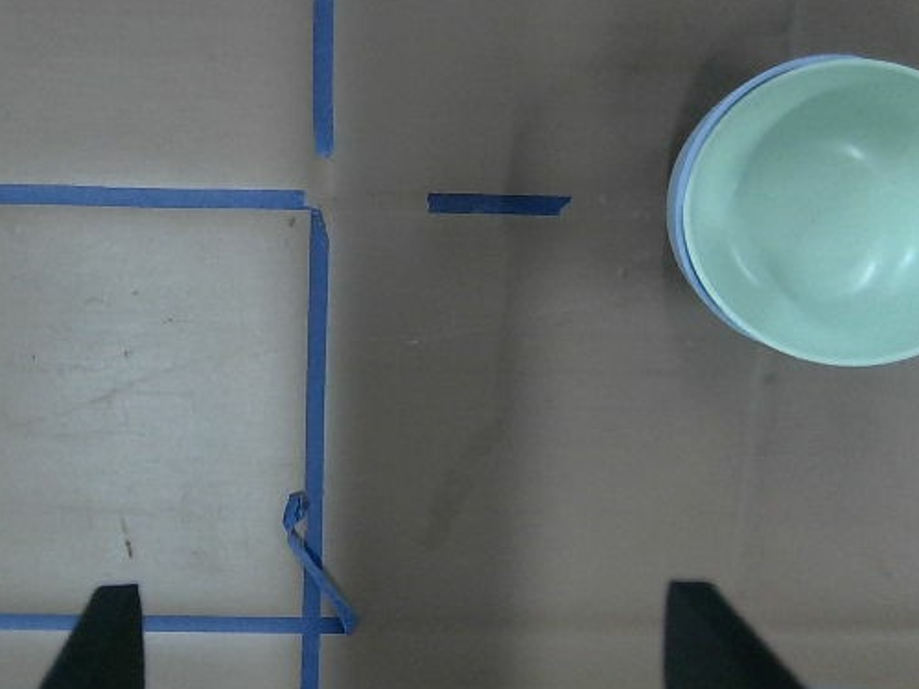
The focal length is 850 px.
In the wrist camera view, aligning the jaws with the green bowl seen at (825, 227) takes a move of 237 mm right and 57 mm up.
The approach depth from the fingertips to the green bowl is about 285 mm.
